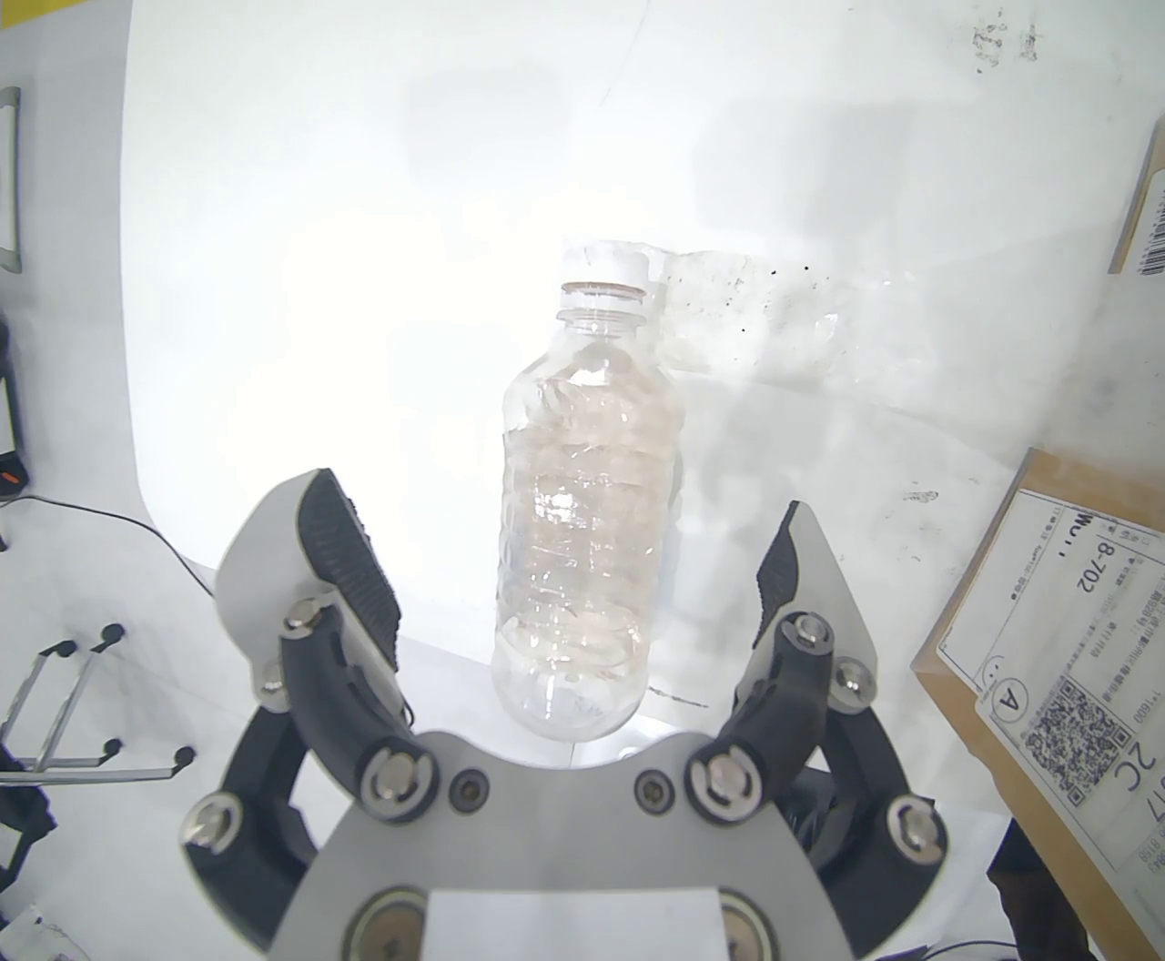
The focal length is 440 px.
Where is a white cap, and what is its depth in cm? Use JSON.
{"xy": [604, 261], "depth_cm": 13.8}
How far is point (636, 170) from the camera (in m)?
0.165
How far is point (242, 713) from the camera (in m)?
1.267
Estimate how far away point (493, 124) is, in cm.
17.2
